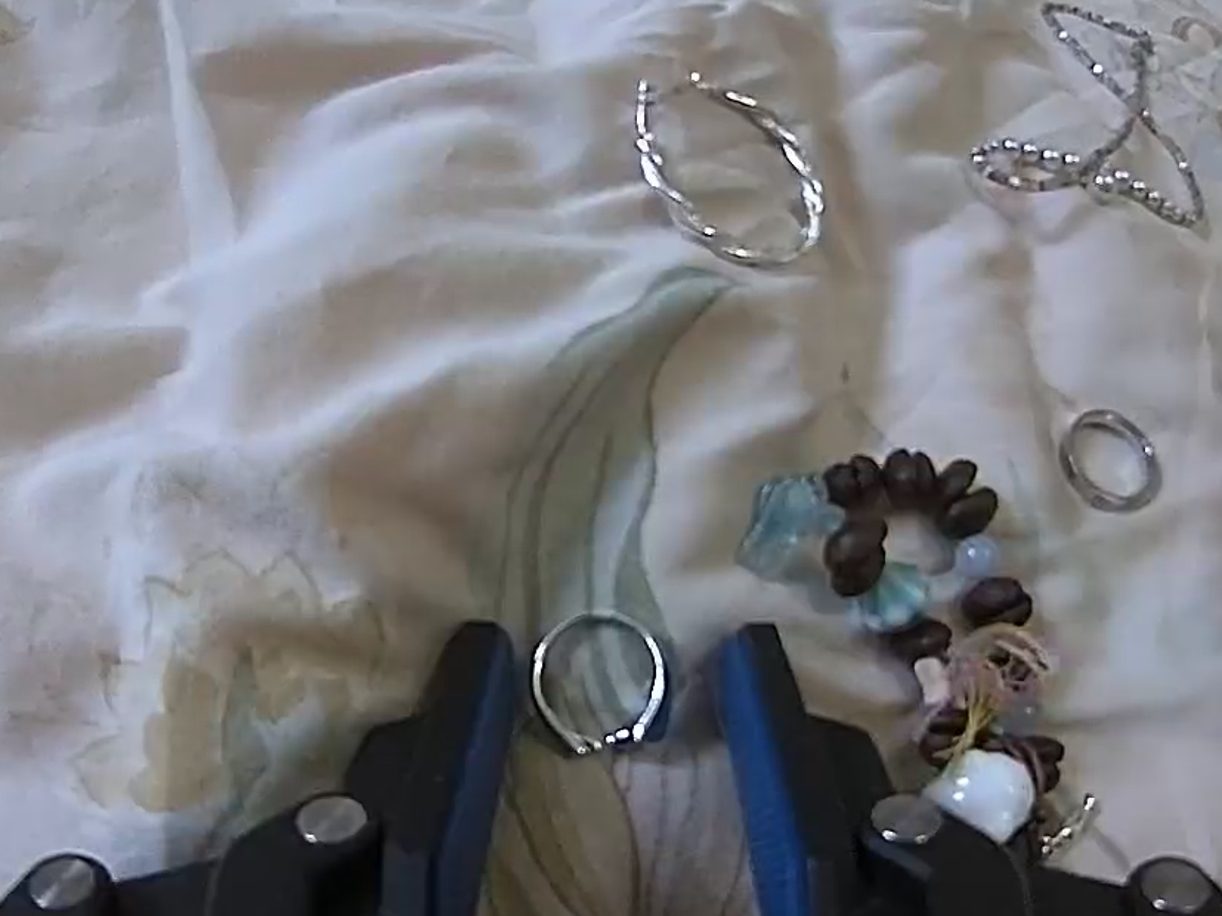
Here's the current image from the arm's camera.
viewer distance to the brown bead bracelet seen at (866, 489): 13.6 cm.
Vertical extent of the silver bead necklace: 1.5 cm.
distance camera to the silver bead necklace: 19.3 cm.
